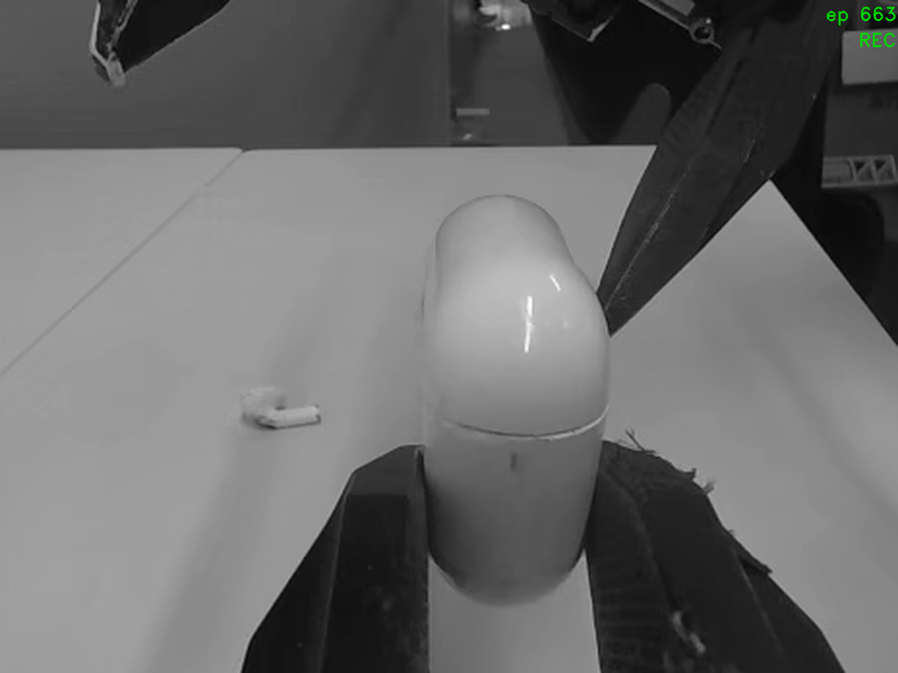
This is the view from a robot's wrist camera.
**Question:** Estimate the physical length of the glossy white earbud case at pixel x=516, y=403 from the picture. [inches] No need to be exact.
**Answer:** Measured end to end, the glossy white earbud case at pixel x=516, y=403 is approximately 2 in.

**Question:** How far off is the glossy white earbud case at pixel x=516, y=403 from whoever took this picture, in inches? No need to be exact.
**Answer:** The glossy white earbud case at pixel x=516, y=403 lies at roughly 3 in from the camera.

